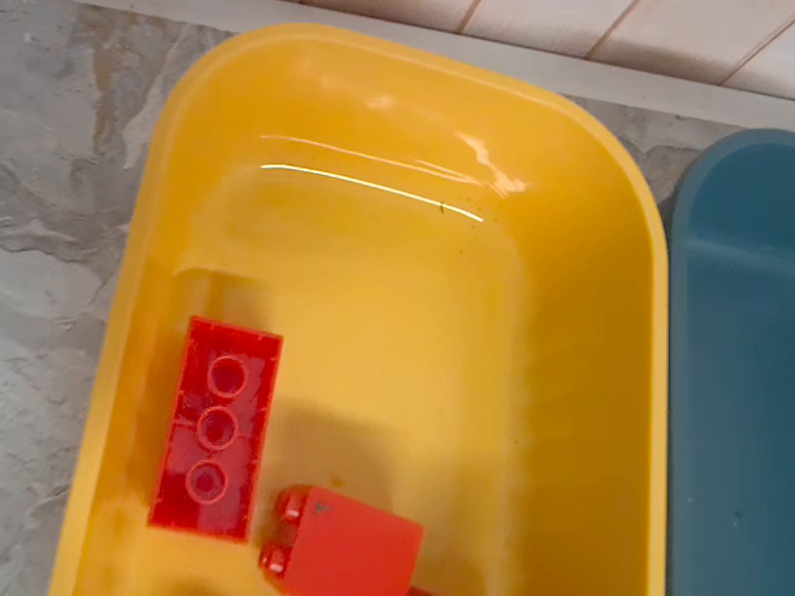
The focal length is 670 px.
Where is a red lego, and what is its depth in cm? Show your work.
Position in the image: (220, 413)
Endpoints: (171, 420), (263, 436)
Span in the image = √((263 - 171)² + (436 - 420)²) = 93 px
True span ≈ 3.0 cm
Depth = focal length × true span / span in the image = 670 × 3.0 / 93 = 21.6 cm
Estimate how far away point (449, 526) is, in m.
0.24
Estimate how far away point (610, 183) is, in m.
0.22
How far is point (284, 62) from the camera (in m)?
0.21
